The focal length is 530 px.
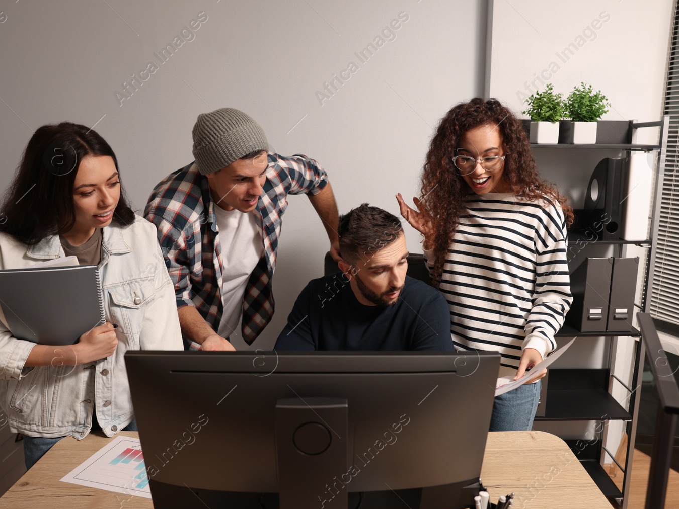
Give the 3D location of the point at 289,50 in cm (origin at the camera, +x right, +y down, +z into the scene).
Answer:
(-22, -92, 239)

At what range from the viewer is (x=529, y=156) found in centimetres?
171

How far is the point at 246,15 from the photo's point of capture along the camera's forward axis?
236cm

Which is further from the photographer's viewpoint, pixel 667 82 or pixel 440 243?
pixel 667 82

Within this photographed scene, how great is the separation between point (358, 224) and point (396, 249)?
0.47 feet

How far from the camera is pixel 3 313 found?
4.36 feet

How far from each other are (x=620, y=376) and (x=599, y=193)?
1.04 meters

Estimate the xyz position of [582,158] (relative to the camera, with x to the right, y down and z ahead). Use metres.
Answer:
(1.14, -0.45, 2.43)

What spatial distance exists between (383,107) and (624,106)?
112 centimetres

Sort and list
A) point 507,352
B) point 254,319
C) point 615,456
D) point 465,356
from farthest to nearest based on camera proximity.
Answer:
point 615,456 → point 254,319 → point 507,352 → point 465,356

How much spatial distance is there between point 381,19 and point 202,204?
1254mm

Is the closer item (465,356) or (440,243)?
(465,356)

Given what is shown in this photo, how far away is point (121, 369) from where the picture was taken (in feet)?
4.87

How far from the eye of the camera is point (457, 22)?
2387 millimetres

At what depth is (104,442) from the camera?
54.8 inches

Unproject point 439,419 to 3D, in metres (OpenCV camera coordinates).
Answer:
(0.16, 0.27, 0.84)

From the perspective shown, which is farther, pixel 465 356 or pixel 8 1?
pixel 8 1

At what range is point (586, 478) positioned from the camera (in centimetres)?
121

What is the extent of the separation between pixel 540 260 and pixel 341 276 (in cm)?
65

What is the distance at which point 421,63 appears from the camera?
241 centimetres

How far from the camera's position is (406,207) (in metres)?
1.91

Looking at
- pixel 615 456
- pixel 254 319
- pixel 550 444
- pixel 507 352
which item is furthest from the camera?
pixel 615 456

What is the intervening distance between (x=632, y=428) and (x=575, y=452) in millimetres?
409
